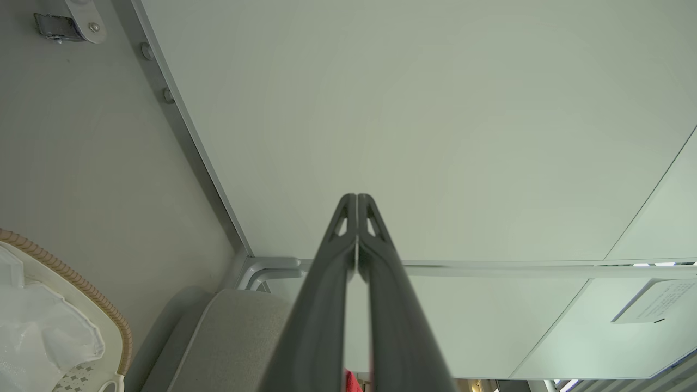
Between the surface at (263,257) and the surface at (299,41), which is nearer the lens?
That's the surface at (299,41).

The surface at (542,62) is how far from the camera? Answer in inches.
Roughly 18.6 inches from the viewpoint.

Of the two, the surface at (458,159) and the surface at (97,342), which one is farther back?
It's the surface at (458,159).

In this image, which is closer: the surface at (158,156) or the surface at (411,255)?
The surface at (158,156) is in front.

